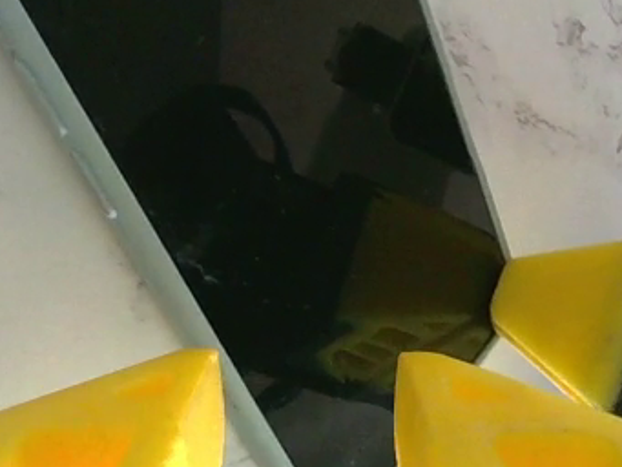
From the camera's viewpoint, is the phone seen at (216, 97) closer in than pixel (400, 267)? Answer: Yes.
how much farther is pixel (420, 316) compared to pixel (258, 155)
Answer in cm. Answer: About 3.2 cm.
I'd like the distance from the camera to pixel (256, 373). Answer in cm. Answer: About 13.0 cm.
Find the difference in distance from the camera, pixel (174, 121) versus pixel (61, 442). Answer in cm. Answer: About 3.8 cm.
